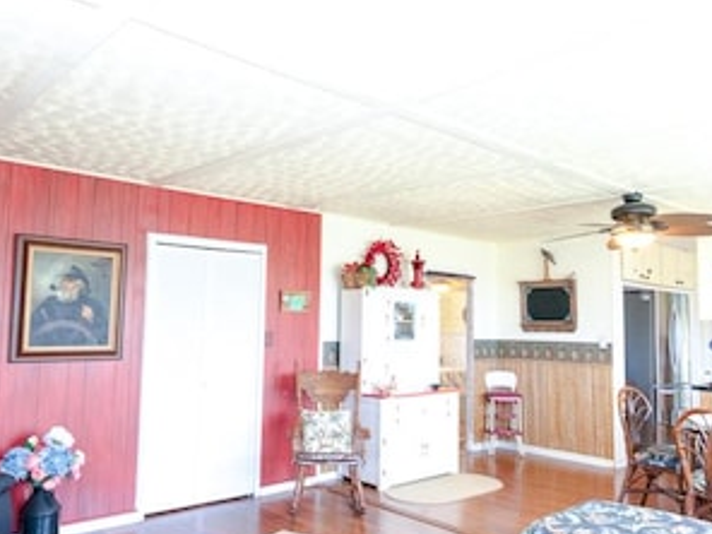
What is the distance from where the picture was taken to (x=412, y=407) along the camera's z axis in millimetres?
5491

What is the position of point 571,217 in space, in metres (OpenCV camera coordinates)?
(1.92, -0.43, 5.53)

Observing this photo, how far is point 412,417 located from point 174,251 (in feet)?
8.17

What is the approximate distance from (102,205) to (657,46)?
11.7ft

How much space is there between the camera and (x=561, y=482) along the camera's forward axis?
5.56 meters

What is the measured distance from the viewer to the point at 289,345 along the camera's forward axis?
5.36 m

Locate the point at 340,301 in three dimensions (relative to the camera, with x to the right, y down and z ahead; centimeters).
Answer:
(-14, 33, 579)

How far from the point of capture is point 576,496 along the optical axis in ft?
16.6

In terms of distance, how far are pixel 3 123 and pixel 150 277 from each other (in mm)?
1637

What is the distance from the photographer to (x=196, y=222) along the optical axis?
4809mm

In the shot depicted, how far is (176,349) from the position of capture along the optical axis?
15.4 feet

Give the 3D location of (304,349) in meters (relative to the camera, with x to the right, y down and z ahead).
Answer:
(-0.45, 0.73, 5.46)

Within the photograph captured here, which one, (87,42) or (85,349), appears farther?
(85,349)

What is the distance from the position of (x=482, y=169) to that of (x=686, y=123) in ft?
3.95

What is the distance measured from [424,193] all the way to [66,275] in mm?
2553

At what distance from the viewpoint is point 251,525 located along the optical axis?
4.31 metres

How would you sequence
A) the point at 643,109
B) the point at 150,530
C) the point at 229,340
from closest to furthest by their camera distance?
the point at 643,109 → the point at 150,530 → the point at 229,340

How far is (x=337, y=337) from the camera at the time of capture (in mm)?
5766

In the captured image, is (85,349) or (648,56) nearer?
(648,56)

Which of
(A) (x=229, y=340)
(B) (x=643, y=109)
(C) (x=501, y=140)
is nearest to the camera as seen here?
(B) (x=643, y=109)

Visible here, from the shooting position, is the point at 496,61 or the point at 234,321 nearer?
the point at 496,61

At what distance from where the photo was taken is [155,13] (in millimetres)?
2023

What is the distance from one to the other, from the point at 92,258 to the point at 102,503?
168 cm
